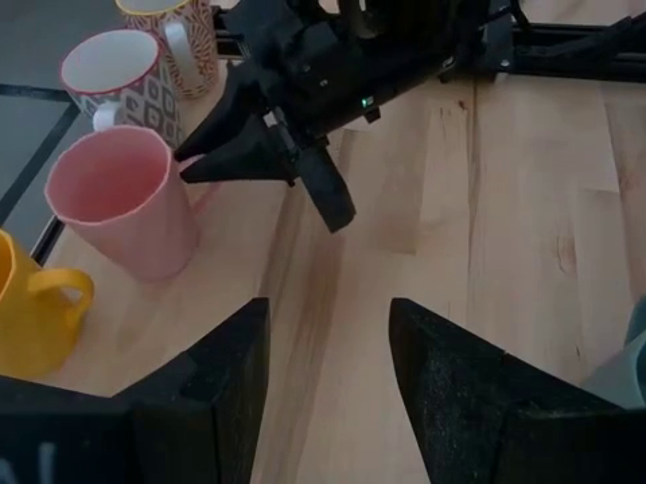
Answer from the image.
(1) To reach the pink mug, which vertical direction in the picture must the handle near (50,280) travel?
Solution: up
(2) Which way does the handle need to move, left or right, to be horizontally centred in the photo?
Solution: right
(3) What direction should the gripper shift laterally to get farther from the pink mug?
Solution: right
